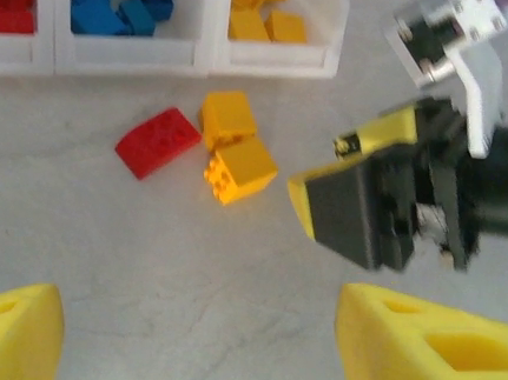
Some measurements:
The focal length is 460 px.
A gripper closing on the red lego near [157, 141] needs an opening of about 34 millimetres.
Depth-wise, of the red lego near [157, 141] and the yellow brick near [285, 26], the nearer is the red lego.
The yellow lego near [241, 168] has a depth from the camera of 333 millimetres.
